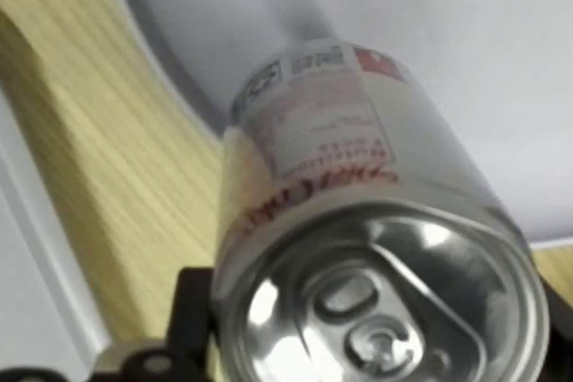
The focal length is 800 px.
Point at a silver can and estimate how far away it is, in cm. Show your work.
Location: (380, 305)
Opposite edges: (220, 353), (483, 178)
Apparent span = sqrt((483 - 220)^2 + (353 - 178)^2) = 316 px
Physical span ≈ 5.7 cm
Depth = focal length * physical span / apparent span = 800 * 5.7 / 316 = 14.4 cm
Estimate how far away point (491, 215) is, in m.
0.14
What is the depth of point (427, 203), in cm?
13.2
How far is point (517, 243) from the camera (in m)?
0.13
